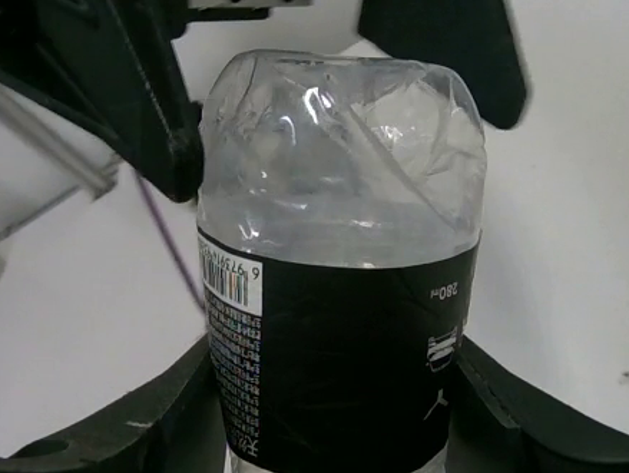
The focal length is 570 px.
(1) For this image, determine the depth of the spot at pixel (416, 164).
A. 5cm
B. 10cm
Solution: B. 10cm
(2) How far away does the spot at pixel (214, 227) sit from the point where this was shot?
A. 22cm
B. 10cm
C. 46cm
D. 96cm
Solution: B. 10cm
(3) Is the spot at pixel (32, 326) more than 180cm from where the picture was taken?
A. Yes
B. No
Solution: B. No
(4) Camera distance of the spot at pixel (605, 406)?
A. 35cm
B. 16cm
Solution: A. 35cm
